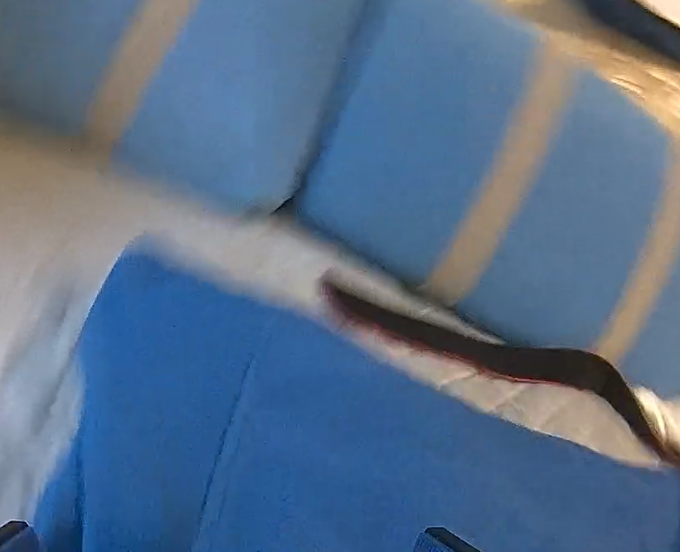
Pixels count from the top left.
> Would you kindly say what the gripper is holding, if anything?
The gripper does not appear to be holding anything.
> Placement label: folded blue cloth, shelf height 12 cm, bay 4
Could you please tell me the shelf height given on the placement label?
12 cm
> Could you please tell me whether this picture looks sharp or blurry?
It looks rather blurry, especially on the left side.
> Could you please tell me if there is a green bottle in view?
No, there isn't.
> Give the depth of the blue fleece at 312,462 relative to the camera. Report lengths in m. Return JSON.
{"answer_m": 0.293}
